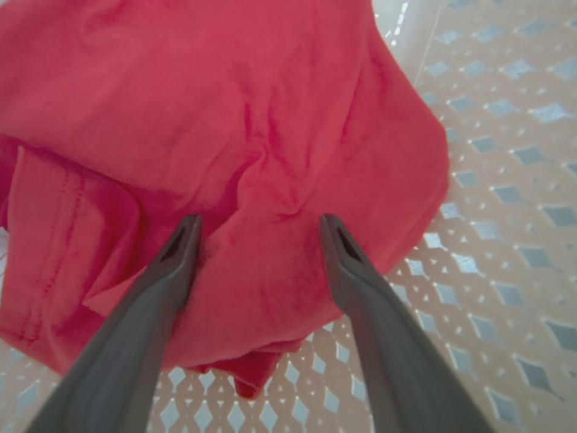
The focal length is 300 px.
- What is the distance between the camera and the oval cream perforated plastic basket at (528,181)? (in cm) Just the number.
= 9.0
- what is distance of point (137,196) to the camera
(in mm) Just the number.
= 100
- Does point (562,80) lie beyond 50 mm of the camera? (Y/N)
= Y
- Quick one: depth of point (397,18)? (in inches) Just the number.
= 4.9
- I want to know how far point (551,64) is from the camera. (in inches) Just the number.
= 3.4
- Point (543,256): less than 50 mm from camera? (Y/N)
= N
